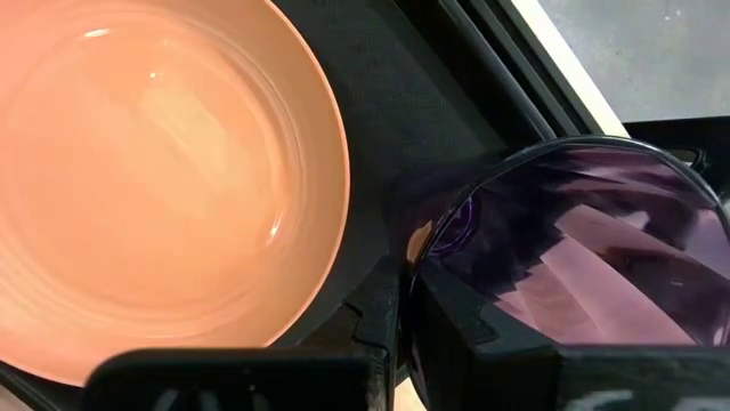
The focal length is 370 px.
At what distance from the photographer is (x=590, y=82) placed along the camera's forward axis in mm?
241

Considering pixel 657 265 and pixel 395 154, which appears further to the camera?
pixel 395 154

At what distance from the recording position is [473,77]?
0.234 metres

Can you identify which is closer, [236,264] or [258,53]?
[258,53]

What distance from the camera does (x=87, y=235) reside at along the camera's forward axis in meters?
0.230

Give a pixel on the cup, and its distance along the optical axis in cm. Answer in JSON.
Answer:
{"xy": [593, 247], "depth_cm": 11.6}

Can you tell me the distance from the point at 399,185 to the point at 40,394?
0.265 meters

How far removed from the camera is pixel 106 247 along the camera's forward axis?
0.764ft

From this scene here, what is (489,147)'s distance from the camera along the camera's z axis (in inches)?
9.83

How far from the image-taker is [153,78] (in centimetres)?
22.0

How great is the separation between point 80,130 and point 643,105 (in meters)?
1.440

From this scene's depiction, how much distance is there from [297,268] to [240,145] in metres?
0.085

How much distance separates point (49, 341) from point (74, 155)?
0.113 m

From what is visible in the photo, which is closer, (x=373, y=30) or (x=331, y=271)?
(x=373, y=30)

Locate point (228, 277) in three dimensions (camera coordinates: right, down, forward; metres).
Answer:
(-0.092, 0.046, 0.237)

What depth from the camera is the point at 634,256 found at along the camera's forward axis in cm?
10.8

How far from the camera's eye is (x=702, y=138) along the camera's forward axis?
24.7 cm

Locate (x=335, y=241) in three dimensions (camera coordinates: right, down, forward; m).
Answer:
(-0.021, 0.020, 0.213)
